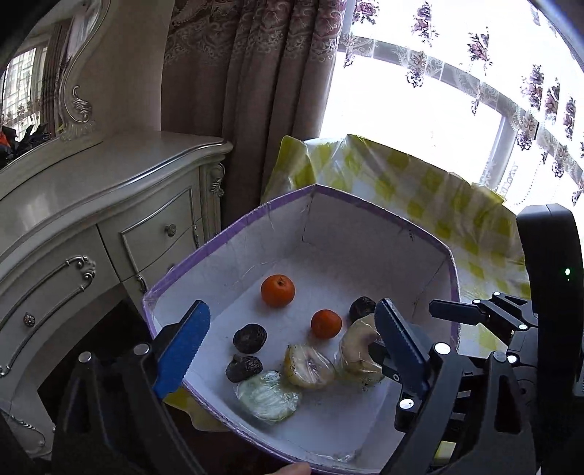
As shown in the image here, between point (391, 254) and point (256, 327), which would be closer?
point (256, 327)

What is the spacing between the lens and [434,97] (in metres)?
0.463

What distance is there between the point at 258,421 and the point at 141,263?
1.249ft

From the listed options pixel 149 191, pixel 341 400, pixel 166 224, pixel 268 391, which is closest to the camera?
pixel 268 391

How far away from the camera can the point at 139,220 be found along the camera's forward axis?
0.349 meters

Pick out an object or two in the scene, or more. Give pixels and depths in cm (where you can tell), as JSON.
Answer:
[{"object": "brown curtain", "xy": [255, 91], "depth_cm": 43.2}, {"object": "purple-rimmed white box", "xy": [234, 234], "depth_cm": 24.5}, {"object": "cream dresser", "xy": [91, 204]}, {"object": "lace-curtained window", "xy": [456, 91]}]

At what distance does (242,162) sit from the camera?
541 mm

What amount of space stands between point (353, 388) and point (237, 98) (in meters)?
0.621

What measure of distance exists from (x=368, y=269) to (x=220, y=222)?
0.449m

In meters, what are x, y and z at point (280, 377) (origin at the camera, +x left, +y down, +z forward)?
(0.013, 0.136, 0.198)

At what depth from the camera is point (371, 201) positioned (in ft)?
1.722

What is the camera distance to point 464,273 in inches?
17.09

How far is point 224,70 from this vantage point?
0.461m

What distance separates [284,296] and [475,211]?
0.624 metres

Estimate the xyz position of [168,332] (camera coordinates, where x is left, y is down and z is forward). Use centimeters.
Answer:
(5.1, 3.6, 7.6)

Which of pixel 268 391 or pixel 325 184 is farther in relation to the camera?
pixel 325 184

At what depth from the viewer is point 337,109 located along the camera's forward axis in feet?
1.945

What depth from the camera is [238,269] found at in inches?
11.11
